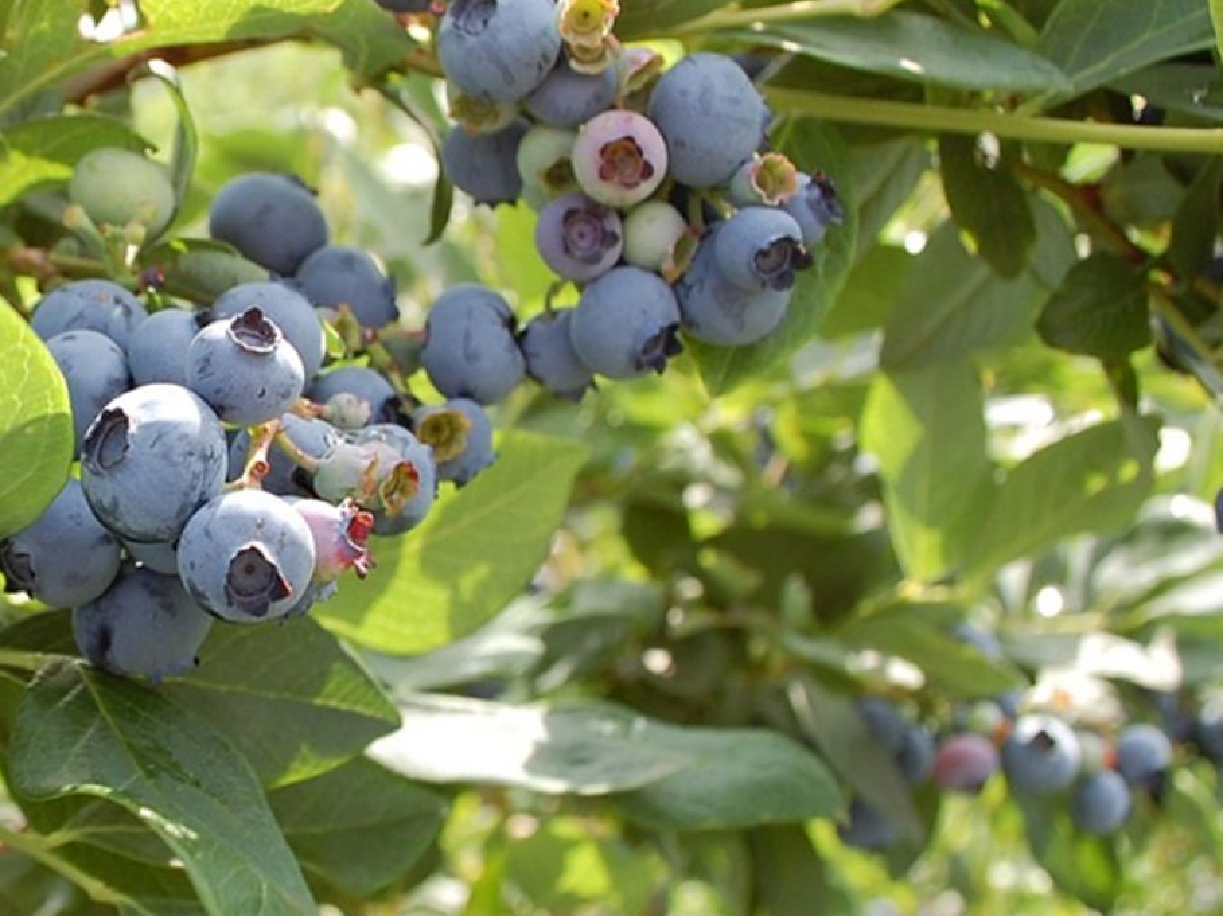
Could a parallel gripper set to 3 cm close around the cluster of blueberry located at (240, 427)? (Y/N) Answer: N
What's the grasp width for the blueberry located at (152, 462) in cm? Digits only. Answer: 1.6
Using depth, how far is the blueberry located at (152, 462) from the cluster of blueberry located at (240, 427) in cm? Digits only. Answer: 1.6
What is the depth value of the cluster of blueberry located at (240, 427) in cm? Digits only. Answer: 27.1
